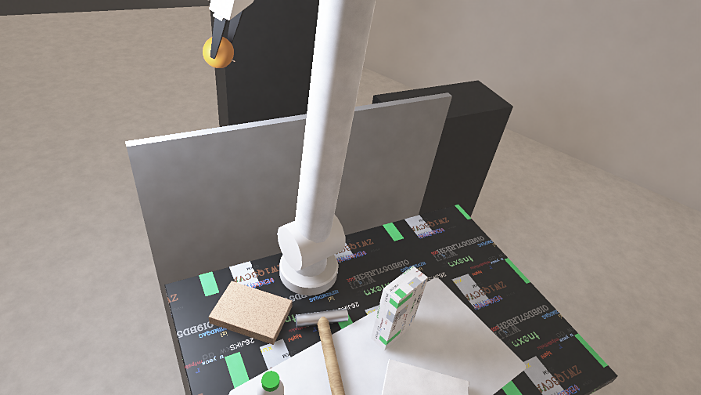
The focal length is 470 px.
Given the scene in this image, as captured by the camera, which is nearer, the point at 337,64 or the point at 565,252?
the point at 337,64

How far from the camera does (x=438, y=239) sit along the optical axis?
124.5 cm

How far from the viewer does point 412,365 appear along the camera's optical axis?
36.72 inches

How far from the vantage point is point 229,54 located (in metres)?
1.098

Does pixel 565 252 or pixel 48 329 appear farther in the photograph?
pixel 565 252

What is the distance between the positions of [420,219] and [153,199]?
26.99 inches

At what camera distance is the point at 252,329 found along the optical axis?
0.949 meters

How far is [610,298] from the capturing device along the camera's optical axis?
7.767 feet

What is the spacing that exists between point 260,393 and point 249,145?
558 millimetres

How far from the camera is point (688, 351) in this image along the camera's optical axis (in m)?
2.173

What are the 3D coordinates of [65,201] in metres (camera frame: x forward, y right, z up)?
(2.445, -1.491, -0.018)

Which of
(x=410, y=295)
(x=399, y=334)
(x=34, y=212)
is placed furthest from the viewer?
(x=34, y=212)

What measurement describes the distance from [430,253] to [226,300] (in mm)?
519

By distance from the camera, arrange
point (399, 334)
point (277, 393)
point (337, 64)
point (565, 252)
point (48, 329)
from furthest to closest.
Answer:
point (565, 252) → point (48, 329) → point (399, 334) → point (277, 393) → point (337, 64)

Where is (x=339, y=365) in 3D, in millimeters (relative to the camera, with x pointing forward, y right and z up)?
(938, -23, -337)

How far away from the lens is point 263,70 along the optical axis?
1813 millimetres

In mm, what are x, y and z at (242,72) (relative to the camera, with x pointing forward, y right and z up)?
(1780, -412, 475)

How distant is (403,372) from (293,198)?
0.560 m

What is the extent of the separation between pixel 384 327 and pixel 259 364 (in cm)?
25.7

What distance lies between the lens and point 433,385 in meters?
0.905

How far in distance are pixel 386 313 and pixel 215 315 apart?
0.354 m

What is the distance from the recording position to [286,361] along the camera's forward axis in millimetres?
931
